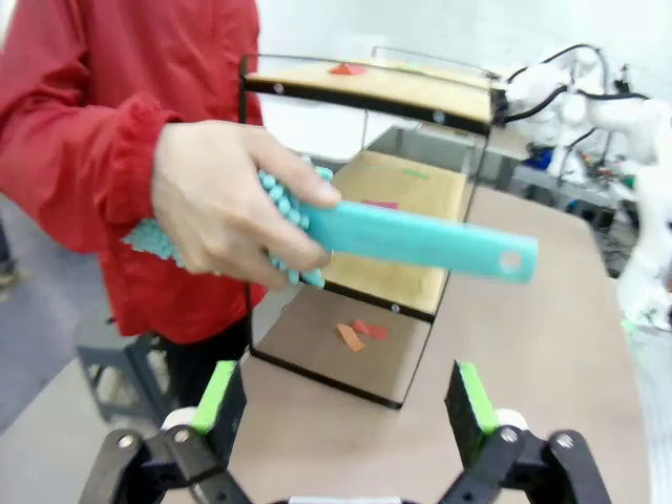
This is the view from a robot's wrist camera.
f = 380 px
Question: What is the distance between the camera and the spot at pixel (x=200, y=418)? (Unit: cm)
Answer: Maybe 10.5 centimeters.

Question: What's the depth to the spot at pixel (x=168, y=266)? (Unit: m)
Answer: The camera is 0.520 meters from the spot at pixel (x=168, y=266).

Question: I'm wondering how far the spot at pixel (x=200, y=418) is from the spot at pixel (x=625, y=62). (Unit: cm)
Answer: They're about 410.6 centimeters apart.

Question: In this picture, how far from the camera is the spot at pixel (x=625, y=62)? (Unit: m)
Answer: Around 2.538 meters.

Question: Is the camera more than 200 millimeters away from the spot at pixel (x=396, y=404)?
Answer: yes

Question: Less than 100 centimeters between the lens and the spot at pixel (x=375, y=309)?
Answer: yes

